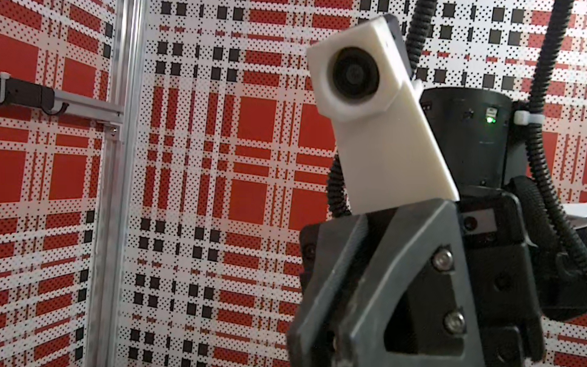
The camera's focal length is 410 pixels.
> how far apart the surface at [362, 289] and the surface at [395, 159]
7.7 centimeters
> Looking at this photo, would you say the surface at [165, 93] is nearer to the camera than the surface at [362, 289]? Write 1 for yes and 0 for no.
0
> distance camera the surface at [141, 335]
82.8 centimeters
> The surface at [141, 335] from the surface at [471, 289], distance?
80.2 centimeters
